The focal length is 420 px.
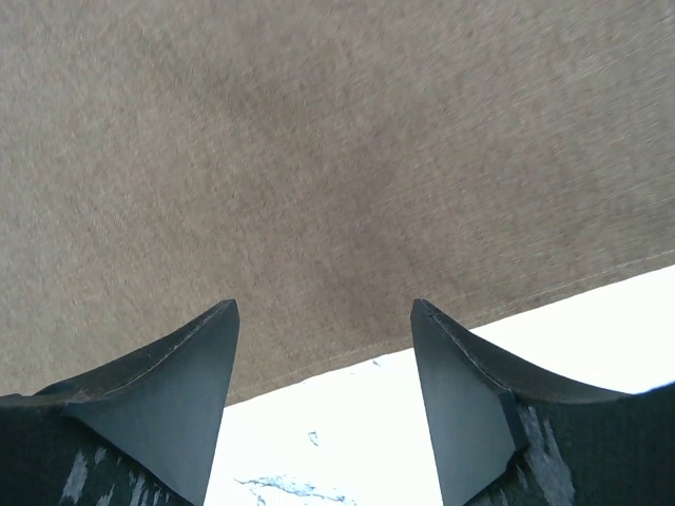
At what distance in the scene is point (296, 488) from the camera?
0.275 metres

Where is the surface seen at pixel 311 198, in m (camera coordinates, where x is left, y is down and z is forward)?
(0.015, -0.029, 0.214)

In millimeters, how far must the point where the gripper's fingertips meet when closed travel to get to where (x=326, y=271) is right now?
76

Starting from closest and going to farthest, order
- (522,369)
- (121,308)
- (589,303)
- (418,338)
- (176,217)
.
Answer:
(522,369) < (418,338) < (589,303) < (176,217) < (121,308)

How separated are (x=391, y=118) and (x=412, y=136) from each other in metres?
0.013

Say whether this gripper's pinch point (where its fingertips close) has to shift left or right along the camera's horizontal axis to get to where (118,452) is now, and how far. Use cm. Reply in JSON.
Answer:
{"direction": "left", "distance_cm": 3.1}

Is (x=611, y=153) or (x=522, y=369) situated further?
(x=611, y=153)

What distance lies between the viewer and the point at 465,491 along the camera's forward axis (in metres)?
0.088

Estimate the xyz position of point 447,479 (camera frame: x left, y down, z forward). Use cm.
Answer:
(-2.7, 5.6, 10.2)

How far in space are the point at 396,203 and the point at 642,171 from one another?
113 millimetres

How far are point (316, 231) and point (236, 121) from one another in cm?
6.9

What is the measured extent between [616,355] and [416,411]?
11.1 centimetres

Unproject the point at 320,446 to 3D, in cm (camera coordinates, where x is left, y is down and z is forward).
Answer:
(1.3, 12.1, 26.1)

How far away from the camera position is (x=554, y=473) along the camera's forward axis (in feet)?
0.187

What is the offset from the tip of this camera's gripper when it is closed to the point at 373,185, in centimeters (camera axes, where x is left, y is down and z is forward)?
(-2.3, -5.5, 5.8)

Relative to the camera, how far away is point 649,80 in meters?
0.176

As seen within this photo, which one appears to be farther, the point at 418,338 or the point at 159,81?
the point at 159,81

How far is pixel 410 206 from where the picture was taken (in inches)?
8.16

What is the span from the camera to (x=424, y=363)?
12.8cm

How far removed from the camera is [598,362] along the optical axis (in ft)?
0.707

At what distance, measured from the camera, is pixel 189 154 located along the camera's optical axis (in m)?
0.217

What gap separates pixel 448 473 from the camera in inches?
4.00

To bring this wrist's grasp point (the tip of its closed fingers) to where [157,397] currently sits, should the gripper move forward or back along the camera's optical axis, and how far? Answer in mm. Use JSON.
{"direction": "back", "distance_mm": 66}

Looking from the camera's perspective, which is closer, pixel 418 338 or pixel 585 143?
pixel 418 338

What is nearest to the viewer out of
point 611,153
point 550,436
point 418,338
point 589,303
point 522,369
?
point 550,436

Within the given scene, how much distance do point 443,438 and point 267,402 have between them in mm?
173

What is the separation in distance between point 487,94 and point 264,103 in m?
0.106
